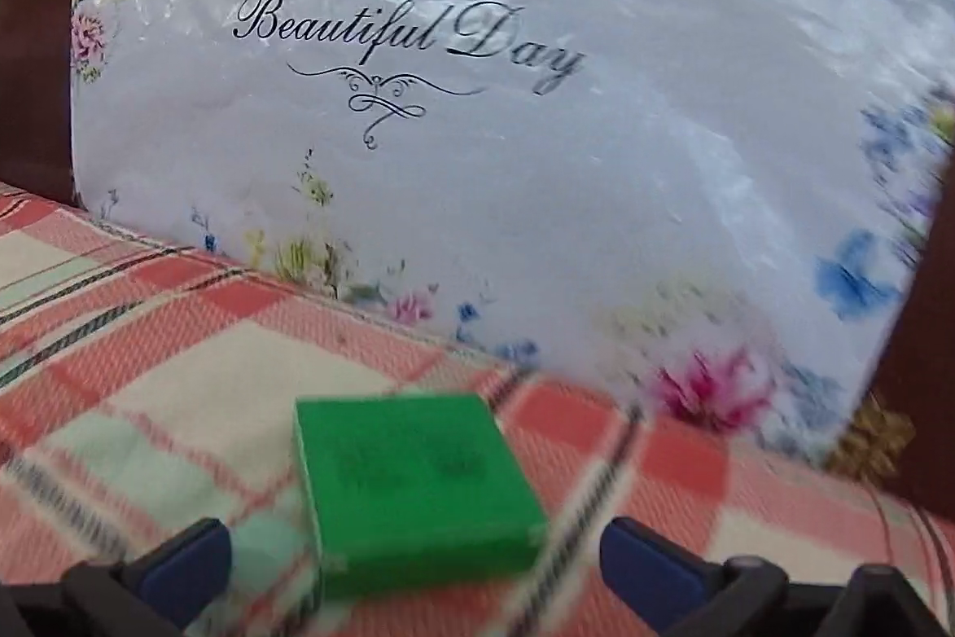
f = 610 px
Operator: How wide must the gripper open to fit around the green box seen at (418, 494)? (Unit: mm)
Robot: 57
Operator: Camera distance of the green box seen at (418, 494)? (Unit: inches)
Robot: 5.9
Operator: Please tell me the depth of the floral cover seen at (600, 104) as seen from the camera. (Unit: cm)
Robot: 20.5
